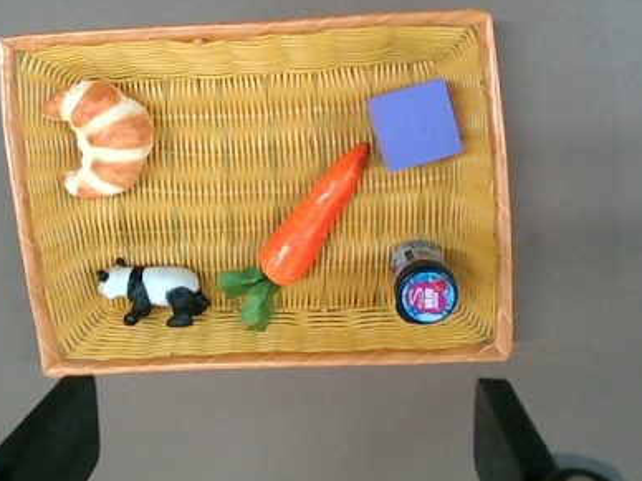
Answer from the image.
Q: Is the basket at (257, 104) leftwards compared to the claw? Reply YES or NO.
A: YES
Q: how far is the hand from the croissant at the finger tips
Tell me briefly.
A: Something like 40.6 cm.
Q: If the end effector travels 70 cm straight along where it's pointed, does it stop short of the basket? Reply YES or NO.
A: NO
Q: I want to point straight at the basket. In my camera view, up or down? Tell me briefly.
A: Up.
